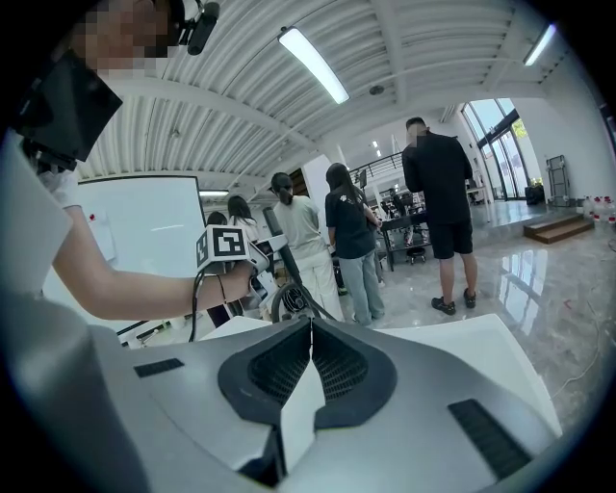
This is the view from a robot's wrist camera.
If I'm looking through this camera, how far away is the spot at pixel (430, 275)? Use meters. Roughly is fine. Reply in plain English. 1.6 m, roughly.
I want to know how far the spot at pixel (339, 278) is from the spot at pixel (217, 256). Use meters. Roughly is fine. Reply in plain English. My estimate is 2.0 m.
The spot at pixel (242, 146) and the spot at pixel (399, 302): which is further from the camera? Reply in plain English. The spot at pixel (242, 146) is deeper.
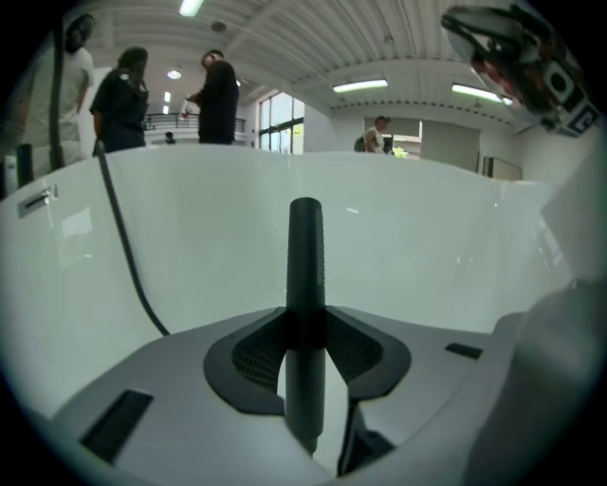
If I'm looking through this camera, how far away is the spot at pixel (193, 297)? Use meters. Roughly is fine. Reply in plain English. 0.3 m, roughly.
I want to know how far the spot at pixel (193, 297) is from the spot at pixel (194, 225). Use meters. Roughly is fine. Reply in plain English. My estimate is 0.2 m.
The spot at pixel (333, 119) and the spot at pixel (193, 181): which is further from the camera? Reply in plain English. The spot at pixel (333, 119) is deeper.
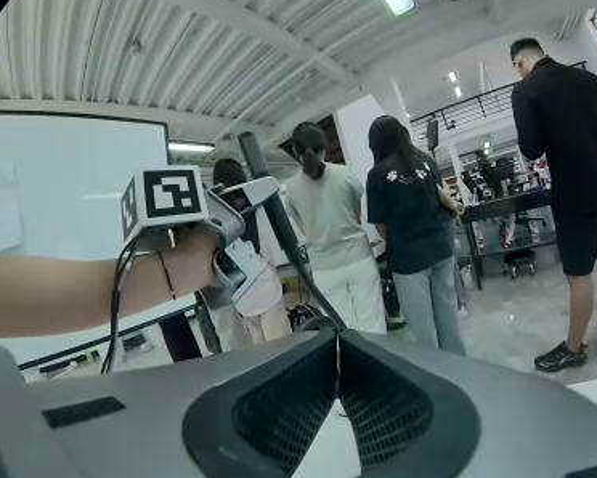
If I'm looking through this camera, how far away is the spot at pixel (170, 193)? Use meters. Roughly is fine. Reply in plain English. 0.2 m, roughly.
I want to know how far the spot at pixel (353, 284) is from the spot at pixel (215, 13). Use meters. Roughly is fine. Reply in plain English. My estimate is 2.0 m.
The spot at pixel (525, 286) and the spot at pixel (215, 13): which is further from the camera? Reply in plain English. The spot at pixel (525, 286) is deeper.
